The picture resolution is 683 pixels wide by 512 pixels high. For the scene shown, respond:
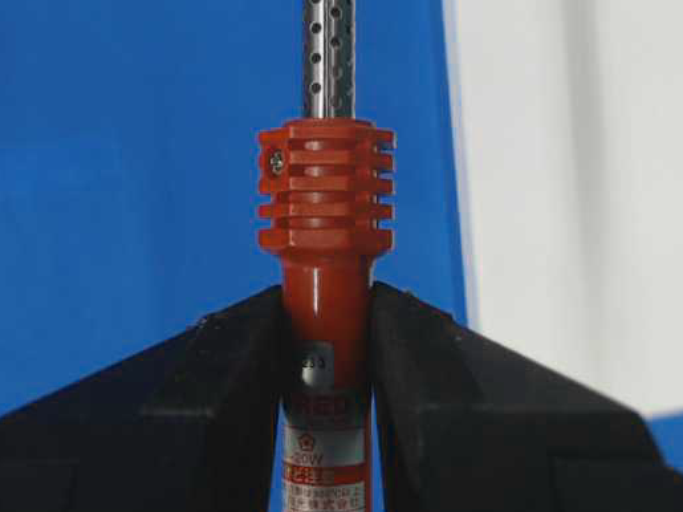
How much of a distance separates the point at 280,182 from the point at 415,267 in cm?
21.0

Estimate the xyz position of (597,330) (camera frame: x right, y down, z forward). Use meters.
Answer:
(0.109, 0.032, 0.369)

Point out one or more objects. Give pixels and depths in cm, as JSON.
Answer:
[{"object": "soldering iron", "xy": [325, 268], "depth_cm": 14.5}]

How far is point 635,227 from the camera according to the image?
362 millimetres

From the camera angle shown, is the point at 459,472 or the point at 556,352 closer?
the point at 459,472

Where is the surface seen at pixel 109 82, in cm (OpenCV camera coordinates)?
(-8.6, -6.4, 31.7)

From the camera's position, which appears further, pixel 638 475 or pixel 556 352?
pixel 556 352

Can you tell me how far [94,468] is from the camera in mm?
72

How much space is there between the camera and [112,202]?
32.7cm

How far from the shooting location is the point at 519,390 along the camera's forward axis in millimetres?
88

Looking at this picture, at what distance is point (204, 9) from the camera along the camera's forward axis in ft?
1.039

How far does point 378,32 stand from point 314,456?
21.9 centimetres

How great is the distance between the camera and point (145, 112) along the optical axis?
322 millimetres

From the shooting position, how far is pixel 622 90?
1.143 ft

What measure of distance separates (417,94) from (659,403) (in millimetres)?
175

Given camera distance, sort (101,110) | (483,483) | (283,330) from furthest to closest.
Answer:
(101,110) > (283,330) > (483,483)

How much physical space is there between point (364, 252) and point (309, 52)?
3.6cm

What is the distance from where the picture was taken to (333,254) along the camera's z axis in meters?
0.143
